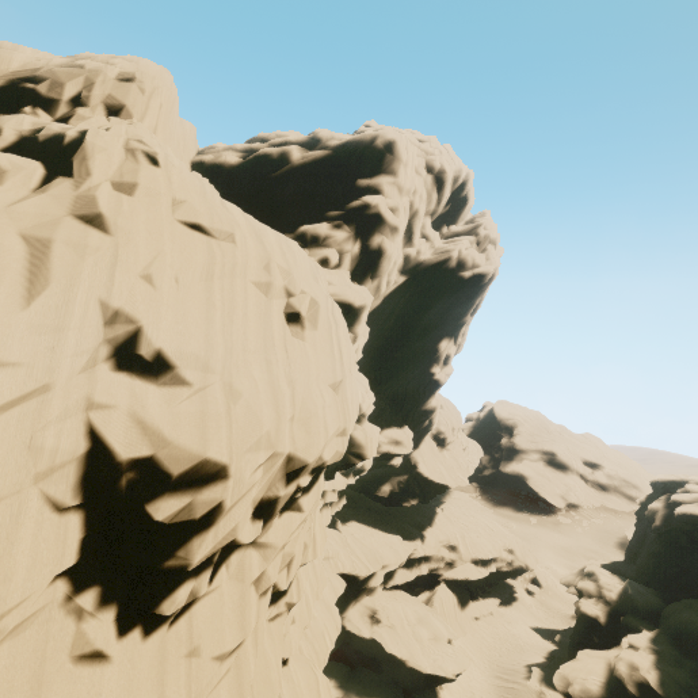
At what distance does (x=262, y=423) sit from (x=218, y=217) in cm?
665

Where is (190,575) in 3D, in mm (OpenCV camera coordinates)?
(-3791, 5386, 10889)

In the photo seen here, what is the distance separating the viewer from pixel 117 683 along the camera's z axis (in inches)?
372

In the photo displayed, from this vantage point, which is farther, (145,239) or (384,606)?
(384,606)

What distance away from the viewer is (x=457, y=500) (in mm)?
72823

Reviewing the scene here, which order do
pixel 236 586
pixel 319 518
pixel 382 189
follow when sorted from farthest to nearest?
pixel 382 189 > pixel 319 518 > pixel 236 586

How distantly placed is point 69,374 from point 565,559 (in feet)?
261

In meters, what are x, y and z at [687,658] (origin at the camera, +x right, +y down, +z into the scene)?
(23.56, 21.30, 30.96)

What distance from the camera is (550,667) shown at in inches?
1518

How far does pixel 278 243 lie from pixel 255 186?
1623 cm

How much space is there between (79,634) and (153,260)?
821 centimetres

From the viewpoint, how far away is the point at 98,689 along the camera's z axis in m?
9.21

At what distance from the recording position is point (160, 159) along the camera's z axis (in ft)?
44.5

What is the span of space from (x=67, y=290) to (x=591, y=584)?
159 ft

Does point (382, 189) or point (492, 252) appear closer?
point (382, 189)

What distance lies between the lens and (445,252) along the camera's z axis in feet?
123

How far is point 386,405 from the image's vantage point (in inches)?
1703

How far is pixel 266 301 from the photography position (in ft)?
46.6

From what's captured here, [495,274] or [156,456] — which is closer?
[156,456]

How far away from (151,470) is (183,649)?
437cm

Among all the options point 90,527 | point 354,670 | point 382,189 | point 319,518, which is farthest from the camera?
point 354,670

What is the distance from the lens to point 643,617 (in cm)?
3636

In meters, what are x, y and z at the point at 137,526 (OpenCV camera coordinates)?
(-4.75, 3.95, 10.17)
